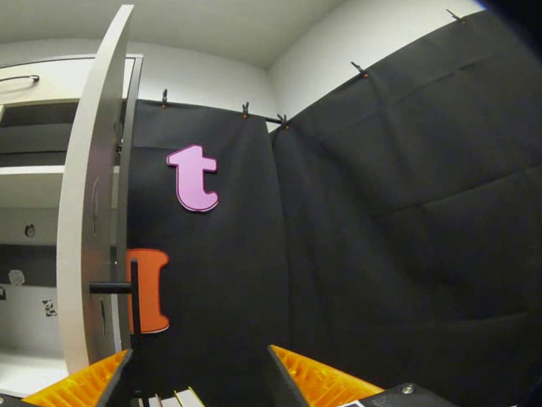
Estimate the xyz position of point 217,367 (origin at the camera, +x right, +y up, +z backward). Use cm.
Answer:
(-4.9, -21.3, -25.0)

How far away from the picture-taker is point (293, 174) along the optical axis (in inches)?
15.30

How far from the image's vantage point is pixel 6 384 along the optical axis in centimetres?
5.8

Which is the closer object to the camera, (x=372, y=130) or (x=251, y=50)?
(x=372, y=130)

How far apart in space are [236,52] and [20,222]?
2.433 ft

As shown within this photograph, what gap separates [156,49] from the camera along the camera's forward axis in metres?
0.546

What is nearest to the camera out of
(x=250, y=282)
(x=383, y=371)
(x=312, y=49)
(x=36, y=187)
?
(x=36, y=187)

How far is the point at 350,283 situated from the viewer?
11.18 inches

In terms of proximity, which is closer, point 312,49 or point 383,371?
point 383,371

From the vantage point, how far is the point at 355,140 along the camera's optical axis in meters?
0.306

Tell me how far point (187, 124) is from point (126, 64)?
0.196m

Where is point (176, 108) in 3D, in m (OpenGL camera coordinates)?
(-0.127, 0.160, -0.346)

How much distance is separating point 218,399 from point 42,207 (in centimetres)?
31.2

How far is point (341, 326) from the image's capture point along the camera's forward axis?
274 mm

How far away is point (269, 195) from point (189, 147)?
0.133m

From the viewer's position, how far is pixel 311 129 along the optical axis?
1.226 feet

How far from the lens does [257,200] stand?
1.189ft

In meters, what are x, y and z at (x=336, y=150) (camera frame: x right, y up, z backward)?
(0.087, 0.076, -0.331)

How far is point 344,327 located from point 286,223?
178 millimetres

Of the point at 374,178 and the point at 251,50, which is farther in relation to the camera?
the point at 251,50

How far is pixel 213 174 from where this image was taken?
1.108 ft

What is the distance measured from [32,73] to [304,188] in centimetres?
33.9

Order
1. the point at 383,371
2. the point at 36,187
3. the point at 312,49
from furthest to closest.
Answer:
the point at 312,49, the point at 383,371, the point at 36,187
